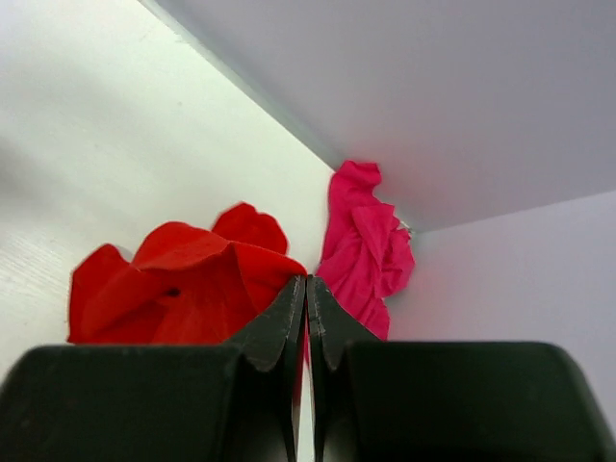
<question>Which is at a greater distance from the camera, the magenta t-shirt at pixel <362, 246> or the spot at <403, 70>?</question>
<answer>The magenta t-shirt at pixel <362, 246> is the farther one.</answer>
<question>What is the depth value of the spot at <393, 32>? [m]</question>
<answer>It's roughly 0.456m from the lens.</answer>
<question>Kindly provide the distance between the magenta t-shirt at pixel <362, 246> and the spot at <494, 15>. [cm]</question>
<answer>Looks like 36.2cm.</answer>
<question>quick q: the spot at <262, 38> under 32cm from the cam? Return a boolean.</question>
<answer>False</answer>
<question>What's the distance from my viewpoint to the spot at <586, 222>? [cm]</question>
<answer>Roughly 52.1cm.</answer>
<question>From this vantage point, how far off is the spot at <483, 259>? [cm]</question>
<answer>About 62.1cm.</answer>
